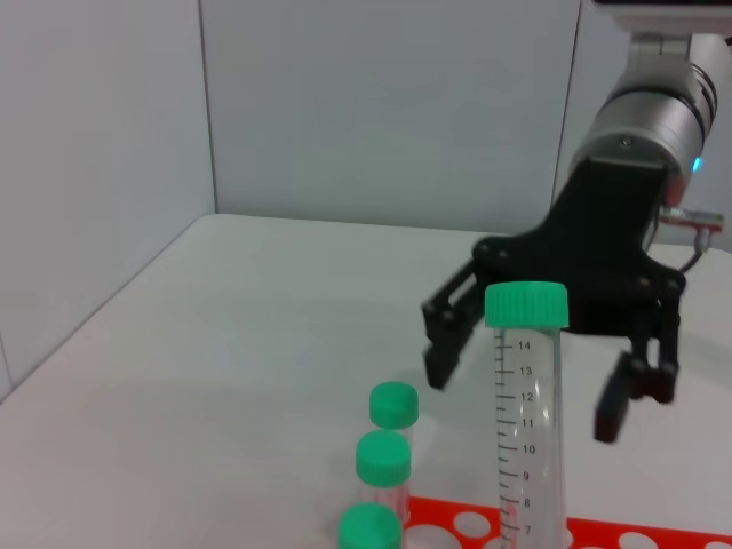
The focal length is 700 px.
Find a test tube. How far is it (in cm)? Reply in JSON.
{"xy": [382, 451], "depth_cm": 26.0}
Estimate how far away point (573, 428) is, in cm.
46.4
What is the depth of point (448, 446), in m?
0.443
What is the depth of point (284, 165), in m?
0.781
